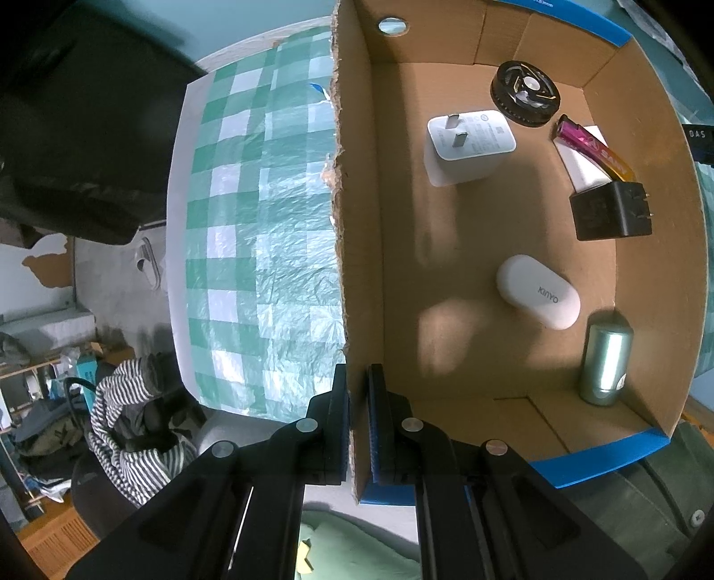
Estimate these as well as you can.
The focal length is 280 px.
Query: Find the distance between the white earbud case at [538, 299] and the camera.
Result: 0.158 metres
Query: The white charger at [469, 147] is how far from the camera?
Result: 0.127 metres
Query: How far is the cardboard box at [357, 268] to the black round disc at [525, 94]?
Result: 0.196 metres
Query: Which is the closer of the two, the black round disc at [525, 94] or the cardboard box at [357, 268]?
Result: the cardboard box
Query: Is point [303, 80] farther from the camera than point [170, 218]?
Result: no
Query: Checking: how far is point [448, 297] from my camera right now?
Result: 0.195 metres
